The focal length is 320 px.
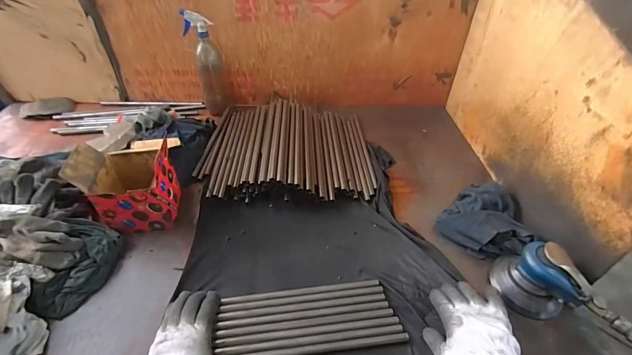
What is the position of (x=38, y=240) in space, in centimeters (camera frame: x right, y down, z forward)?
(-49.3, 11.2, 56.4)

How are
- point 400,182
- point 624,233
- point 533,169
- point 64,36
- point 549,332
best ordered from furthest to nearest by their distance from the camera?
point 64,36 > point 400,182 > point 533,169 > point 549,332 > point 624,233

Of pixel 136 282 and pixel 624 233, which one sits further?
pixel 136 282

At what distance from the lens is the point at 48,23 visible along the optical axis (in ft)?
3.007

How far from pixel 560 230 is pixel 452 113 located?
0.529m

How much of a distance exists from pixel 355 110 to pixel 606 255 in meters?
0.711

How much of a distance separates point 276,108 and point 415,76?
461 mm

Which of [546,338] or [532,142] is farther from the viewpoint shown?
[532,142]

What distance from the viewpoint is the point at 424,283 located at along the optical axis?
1.901 feet

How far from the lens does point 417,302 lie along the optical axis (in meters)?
0.553

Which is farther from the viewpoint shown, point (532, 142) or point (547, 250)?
point (532, 142)

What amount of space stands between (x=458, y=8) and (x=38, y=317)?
3.804 ft

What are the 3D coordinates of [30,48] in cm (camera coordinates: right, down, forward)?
(-86.2, -38.9, 95.6)

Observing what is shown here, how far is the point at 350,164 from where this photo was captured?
31.98 inches

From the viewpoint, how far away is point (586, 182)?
53.5cm

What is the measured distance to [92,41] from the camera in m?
0.958

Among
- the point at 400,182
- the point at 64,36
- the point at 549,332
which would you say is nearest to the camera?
the point at 549,332

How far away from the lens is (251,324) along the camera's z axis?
1.720 feet

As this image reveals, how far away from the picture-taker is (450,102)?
1.029 m

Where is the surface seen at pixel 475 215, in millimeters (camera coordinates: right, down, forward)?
(328, 79, 650)

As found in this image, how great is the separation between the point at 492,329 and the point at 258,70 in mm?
894

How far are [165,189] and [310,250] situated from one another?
32.3 cm

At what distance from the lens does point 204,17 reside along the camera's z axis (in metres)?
0.877
